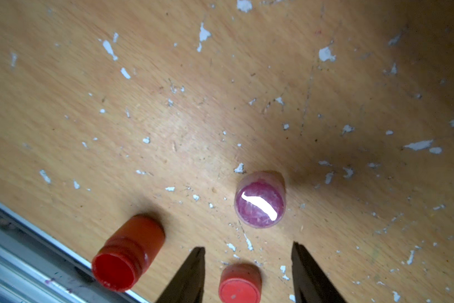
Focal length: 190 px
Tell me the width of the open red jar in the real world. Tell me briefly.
I'd say 31 millimeters.
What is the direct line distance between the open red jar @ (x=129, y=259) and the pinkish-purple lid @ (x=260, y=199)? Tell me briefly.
I'd say 90 millimeters.
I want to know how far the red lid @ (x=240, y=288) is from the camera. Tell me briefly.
The red lid @ (x=240, y=288) sits about 141 millimeters away.
